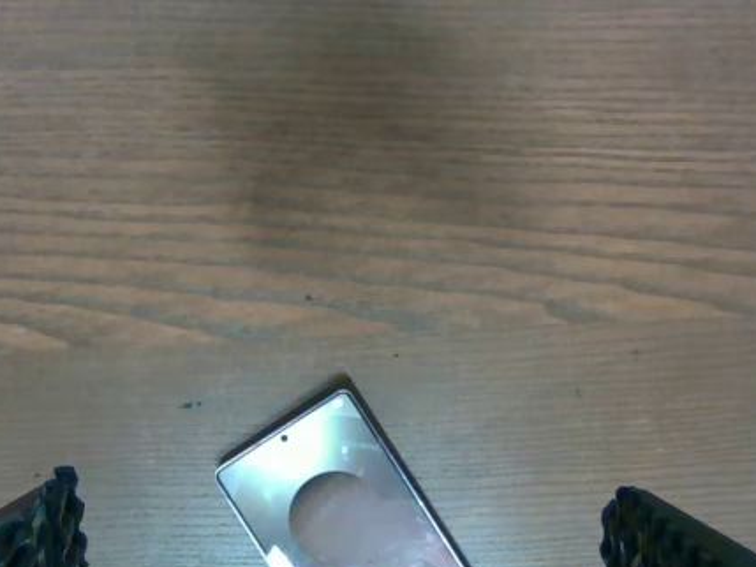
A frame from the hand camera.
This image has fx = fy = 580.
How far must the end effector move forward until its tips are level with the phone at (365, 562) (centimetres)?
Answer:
It's 12.5 cm.
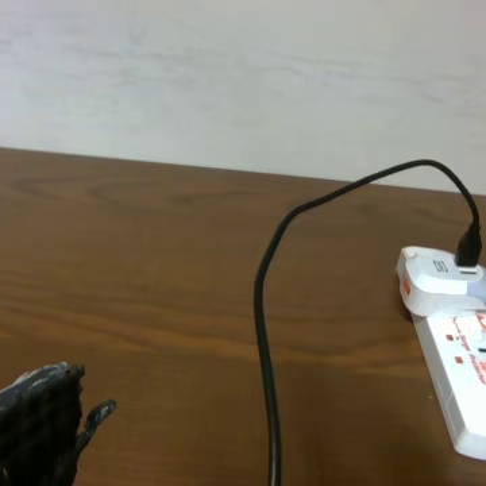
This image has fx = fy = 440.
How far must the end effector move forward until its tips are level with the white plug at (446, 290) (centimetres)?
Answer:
It's 22.1 cm.
